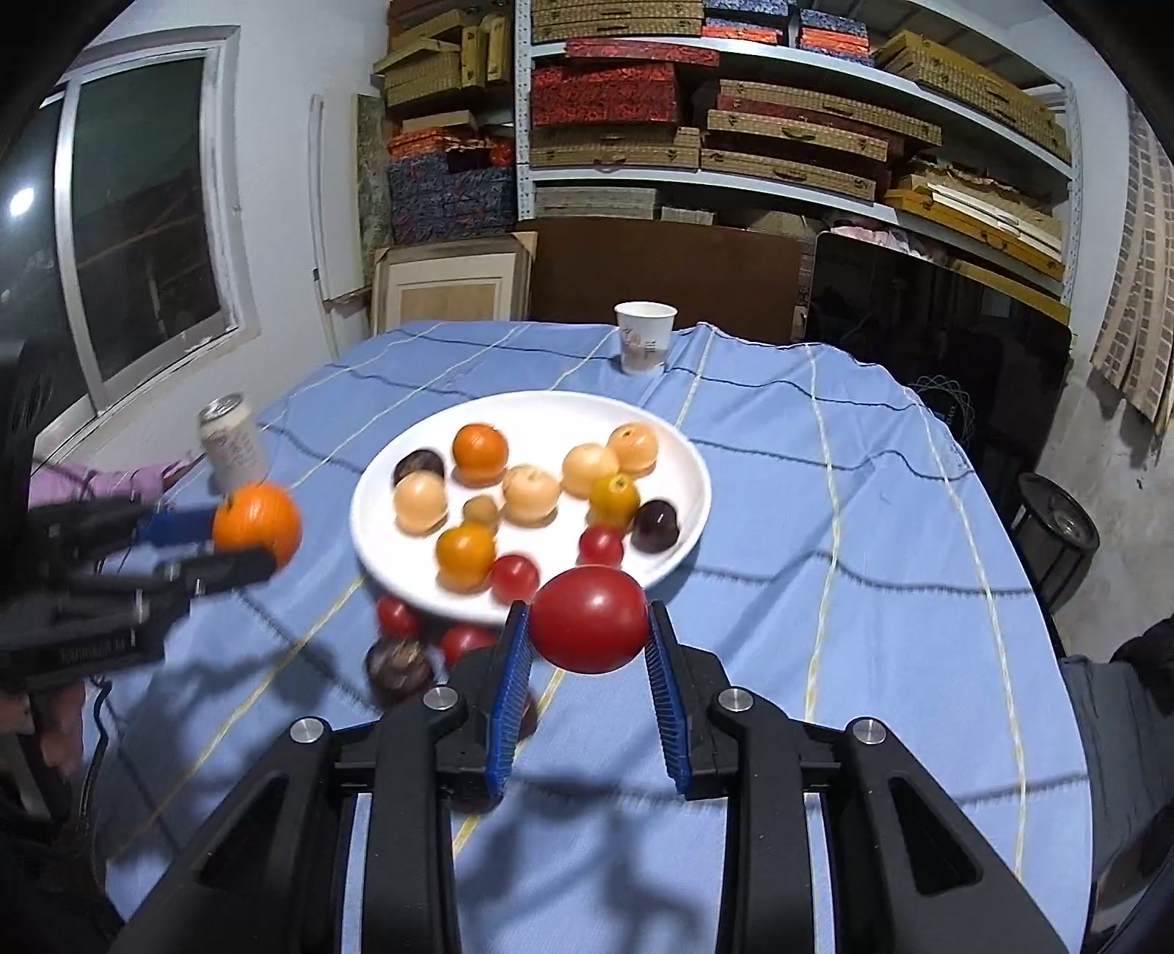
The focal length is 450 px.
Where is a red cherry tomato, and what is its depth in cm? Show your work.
Pixel: (588, 617)
Edge pixels: (529, 619), (648, 619)
Size in pixels = 648 − 529 = 119 px
Actual size ≈ 3.0 cm
Depth = focal length × actual size ÷ size in pixels = 450 × 3.0 ÷ 119 = 11.3 cm
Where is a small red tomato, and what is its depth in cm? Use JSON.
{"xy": [511, 574], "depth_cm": 24.7}
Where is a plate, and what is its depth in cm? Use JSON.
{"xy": [540, 425], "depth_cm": 40.8}
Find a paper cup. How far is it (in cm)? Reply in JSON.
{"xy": [646, 323], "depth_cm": 49.3}
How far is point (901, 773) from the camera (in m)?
0.050
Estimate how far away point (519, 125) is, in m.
1.059
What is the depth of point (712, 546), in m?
0.311
